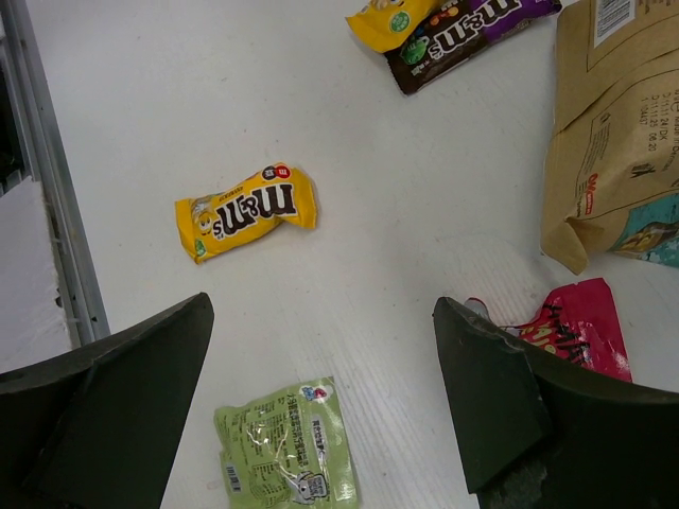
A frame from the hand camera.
How much distance separates the camera from the surface at [662, 217]? A rough figure will do. Reply in plain English.
Answer:
Along the camera's viewing axis, the surface at [662, 217] is 22 centimetres out.
Estimate how far from the lens the surface at [172, 422] is. A rough figure will do. Reply in plain English.
Answer:
The surface at [172, 422] lies at roughly 12 centimetres from the camera.
Roughly how far is the surface at [172, 422] from the surface at [233, 353] in the actual scene? A rough figure will do. Reply in plain English.
Answer:
A straight line from the surface at [172, 422] to the surface at [233, 353] would be 23 centimetres long.
What's the distance to the surface at [233, 353] from the camera position? A rough figure will do. Reply in plain English.
Answer:
From the viewpoint of this photo, the surface at [233, 353] is 34 centimetres away.
I need to know which is nearer the camera, the surface at [363, 172] or the surface at [417, 428]. Reply in plain English.
Answer:
The surface at [363, 172] and the surface at [417, 428] differ in depth, and the closer of them is the surface at [417, 428].
